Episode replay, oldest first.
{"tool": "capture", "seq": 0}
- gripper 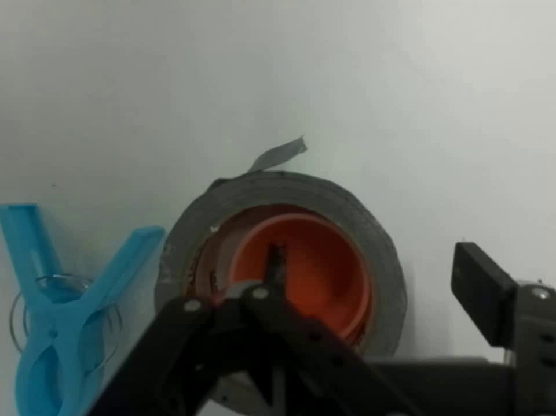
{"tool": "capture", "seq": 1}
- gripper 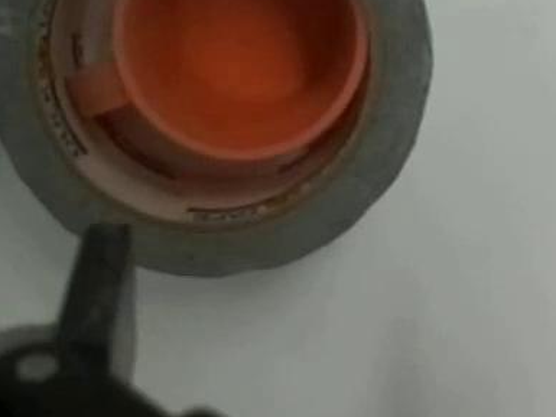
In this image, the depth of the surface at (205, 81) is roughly 27 cm.
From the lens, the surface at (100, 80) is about 25 cm away.
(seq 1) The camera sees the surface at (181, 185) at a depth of 25 cm.
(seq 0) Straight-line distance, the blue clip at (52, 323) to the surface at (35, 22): 16 cm.
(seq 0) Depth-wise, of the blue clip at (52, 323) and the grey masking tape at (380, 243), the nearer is the grey masking tape.
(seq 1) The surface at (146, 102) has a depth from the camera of 25 cm.
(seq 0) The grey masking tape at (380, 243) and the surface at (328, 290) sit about 4 cm from each other.
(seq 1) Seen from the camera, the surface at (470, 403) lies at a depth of 30 cm.
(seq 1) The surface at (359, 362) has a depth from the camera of 30 cm.
